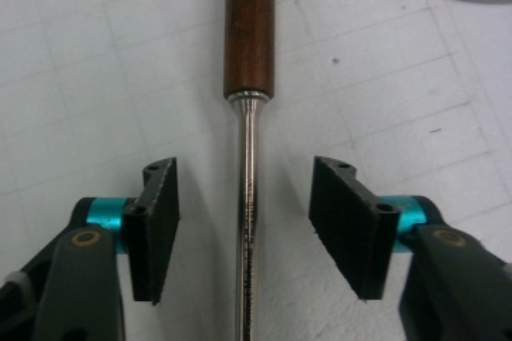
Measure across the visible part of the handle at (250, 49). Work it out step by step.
Real size ≈ 1.6 cm
Opposite edges: (225, 49), (273, 49)
Apparent size = 273 - 225 = 48 px
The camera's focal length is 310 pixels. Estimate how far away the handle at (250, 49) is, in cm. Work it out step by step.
Depth = focal length * real size / apparent size = 310 * 1.6 / 48 = 10.3 cm
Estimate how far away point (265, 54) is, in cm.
10.1
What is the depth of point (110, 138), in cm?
11.0
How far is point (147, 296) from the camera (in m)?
0.07
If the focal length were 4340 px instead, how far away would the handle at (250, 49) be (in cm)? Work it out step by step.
Depth = focal length * real size / apparent size = 4340 * 1.6 / 48 = 144.7 cm
